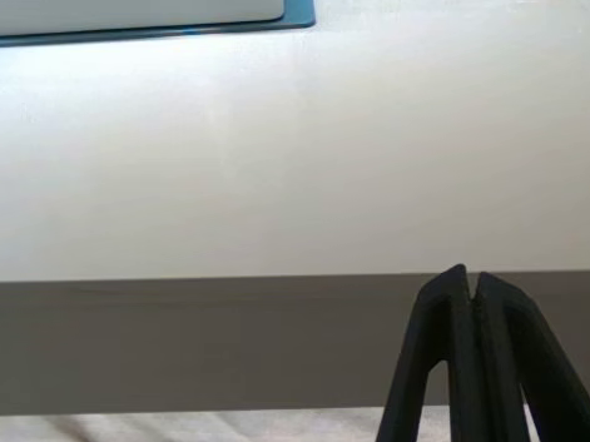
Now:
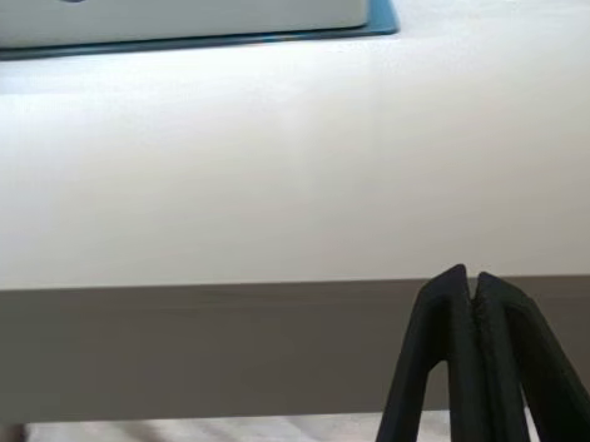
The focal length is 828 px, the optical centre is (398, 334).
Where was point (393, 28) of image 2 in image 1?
[311, 21]
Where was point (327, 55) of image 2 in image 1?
[238, 49]
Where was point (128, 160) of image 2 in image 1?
[15, 154]
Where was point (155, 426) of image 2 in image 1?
[83, 420]
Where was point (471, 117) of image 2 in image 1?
[369, 111]
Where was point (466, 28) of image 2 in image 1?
[384, 21]
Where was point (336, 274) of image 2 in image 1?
[198, 271]
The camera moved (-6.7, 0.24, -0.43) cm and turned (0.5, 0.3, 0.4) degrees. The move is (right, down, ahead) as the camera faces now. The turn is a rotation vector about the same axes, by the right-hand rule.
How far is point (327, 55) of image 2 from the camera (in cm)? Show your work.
Match in image 1: (238, 49)
Lens distortion: small
Corrected for the turn = (238, 49) rotated by (-0.5, -0.3, -0.4) degrees = (232, 58)
Parallax in x = 232 − 327 = -95 px
Pixels from centre = 232 − 398 = -166 px
Depth = (focal length × move right − pixels from centre × move ahead) / parallax = (828 × (-6.7) − (-166) × (-0.43)) / (-95) = (-5547.6 − 71.38) / (-95) = -5618.98 / (-95) = 59.1 cm
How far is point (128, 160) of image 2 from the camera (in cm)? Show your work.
Match in image 1: (15, 154)
Lens distortion: small
Corrected for the turn = (15, 154) rotated by (-0.5, -0.3, -0.4) degrees = (9, 164)
Parallax in x = 9 − 128 = -119 px
Pixels from centre = 9 − 398 = -389 px
Depth = (focal length × move right − pixels from centre × move ahead) / parallax = (828 × (-6.7) − (-389) × (-0.43)) / (-119) = (-5547.6 − 167.27) / (-119) = -5714.87 / (-119) = 48.0 cm
